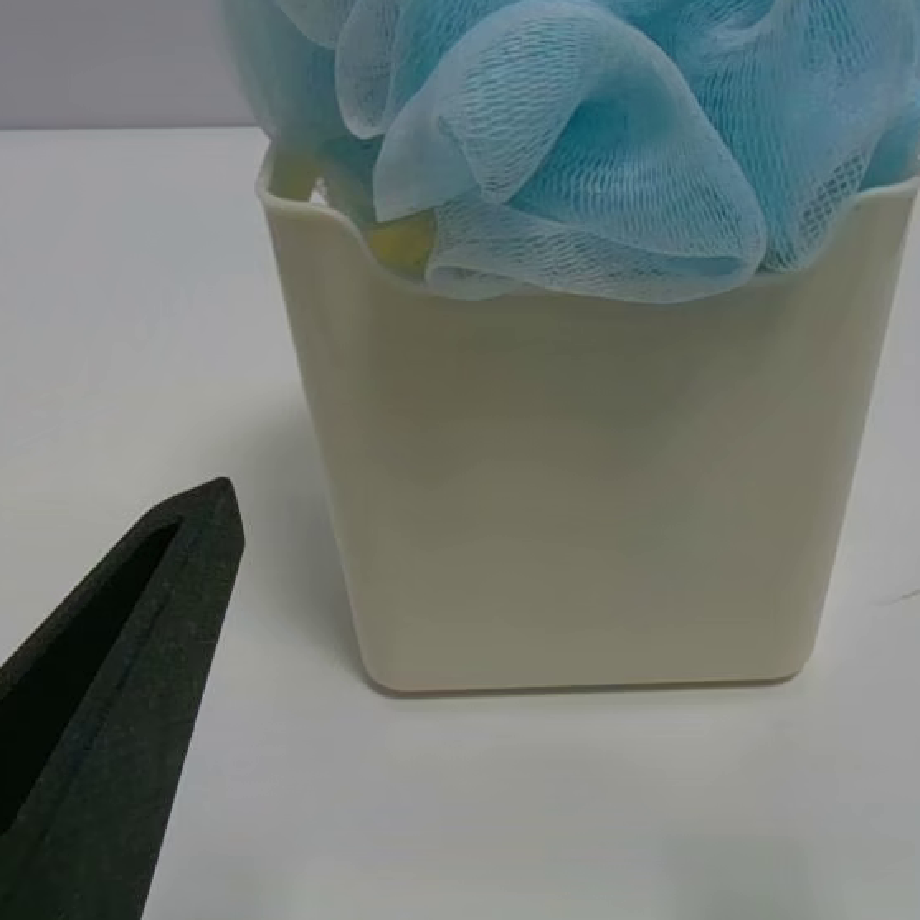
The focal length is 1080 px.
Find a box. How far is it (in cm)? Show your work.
Position in the image: (588, 484)
Edges: (310, 417), (860, 445)
Size in pixels = √((860 − 310)² + (445 − 417)²) = 551 px
Real size ≈ 10.8 cm
Distance = focal length × real size / size in pixels = 1080 × 10.8 / 551 = 21.2 cm
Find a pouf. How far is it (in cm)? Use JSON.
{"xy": [610, 98], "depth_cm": 15.4}
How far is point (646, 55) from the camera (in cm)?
15.0
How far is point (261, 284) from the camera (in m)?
0.448
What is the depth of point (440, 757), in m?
0.244
